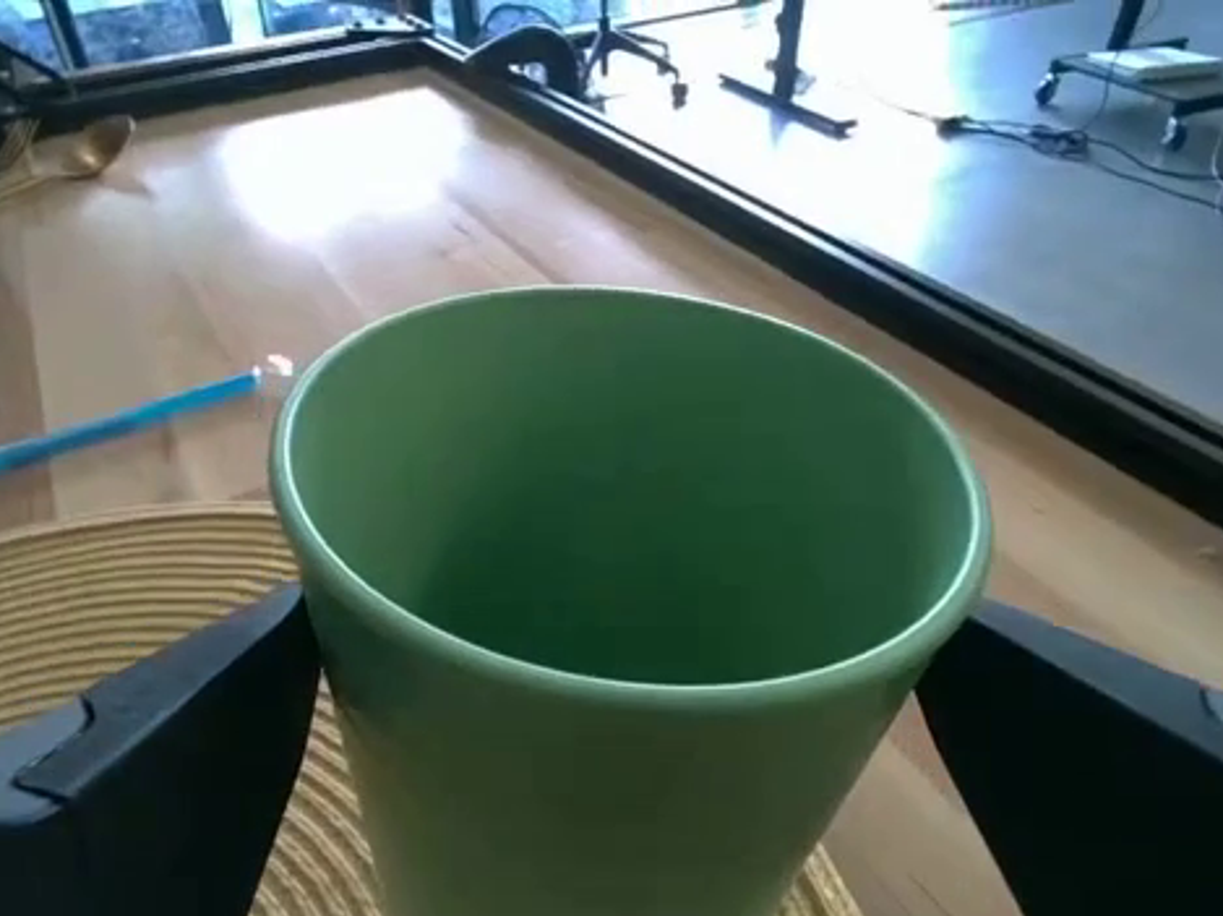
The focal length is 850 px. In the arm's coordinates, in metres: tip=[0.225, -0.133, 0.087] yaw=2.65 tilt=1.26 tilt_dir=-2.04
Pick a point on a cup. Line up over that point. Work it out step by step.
Cup: pixel (627, 523)
Where the gripper would land: below the image
Error right in the image ≈ 0.001 m
Error up in the image ≈ 0.029 m
Image right, in the arm's axes = (cos(yaw), sin(yaw)) = (cos(2.65), sin(2.65)) = (-0.882, 0.472)
Image up, in the arm's axes = (-sin(yaw), cos(yaw)) = (-0.472, -0.882)
Move = error right · image right + error up · image up = 0.001 · (-0.882, 0.472) + 0.029 · (-0.472, -0.882) = (-0.015, -0.025) m
Target = tip + move = (0.225, -0.133) + (-0.015, -0.025) = (0.210, -0.158) m
Length of the move = √((-0.015)² + (-0.025)²) = 0.029 m
Lined up already (within 0.02 m)? 0.029 ≥ 0.02, so no
